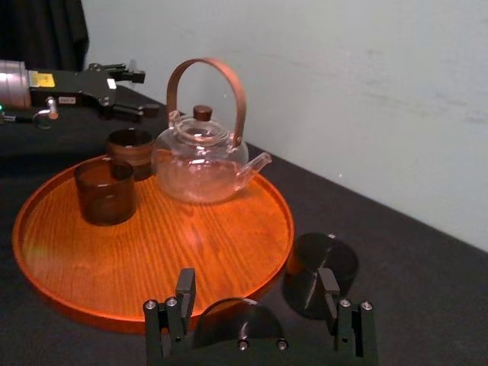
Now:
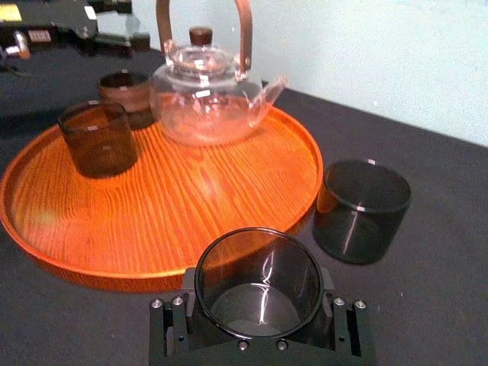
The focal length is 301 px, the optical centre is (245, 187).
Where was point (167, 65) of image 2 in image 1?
[169, 130]
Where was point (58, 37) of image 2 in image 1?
[82, 101]
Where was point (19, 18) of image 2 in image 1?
[53, 85]
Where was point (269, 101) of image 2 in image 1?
[253, 170]
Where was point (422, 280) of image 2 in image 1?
hidden
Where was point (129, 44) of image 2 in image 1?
[141, 113]
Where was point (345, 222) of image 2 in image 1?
[308, 282]
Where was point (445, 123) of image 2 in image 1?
[395, 199]
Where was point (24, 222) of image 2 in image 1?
[34, 262]
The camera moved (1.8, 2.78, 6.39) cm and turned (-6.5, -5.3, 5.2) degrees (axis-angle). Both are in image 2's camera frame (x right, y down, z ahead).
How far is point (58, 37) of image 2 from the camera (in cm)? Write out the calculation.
Match in image 1: (82, 101)
Lens distortion: small
With the camera's turn undone = (82, 101) rotated by (6.5, 5.3, -5.2) degrees = (103, 82)
Shift in x = 103 − 58 = 45 px
Pixels from centre = 103 − 245 = -142 px
Depth = (focal length × move right − pixels from centre × move ahead) ÷ shift = (301 × 1.8 − (-142) × 6.39) ÷ 45 = (541.8 − (-907.38)) ÷ 45 = 1449.18 ÷ 45 = 32.2 cm
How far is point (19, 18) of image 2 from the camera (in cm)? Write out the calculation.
Match in image 1: (53, 85)
Lens distortion: small
With the camera's turn undone = (53, 85) rotated by (6.5, 5.3, -5.2) degrees = (74, 69)
Shift in x = 74 − 19 = 55 px
Pixels from centre = 74 − 245 = -171 px
Depth = (focal length × move right − pixels from centre × move ahead) ÷ shift = (301 × 1.8 − (-171) × 6.39) ÷ 55 = (541.8 − (-1092.69)) ÷ 55 = 1634.49 ÷ 55 = 29.7 cm
